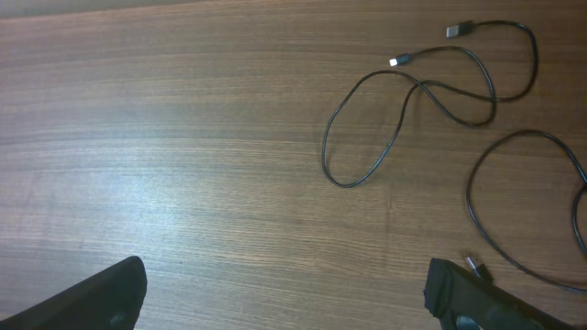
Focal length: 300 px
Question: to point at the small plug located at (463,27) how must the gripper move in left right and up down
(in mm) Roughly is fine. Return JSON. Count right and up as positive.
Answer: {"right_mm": 219, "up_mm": 74}

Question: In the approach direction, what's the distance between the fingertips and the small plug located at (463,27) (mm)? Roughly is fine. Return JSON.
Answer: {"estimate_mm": 346}

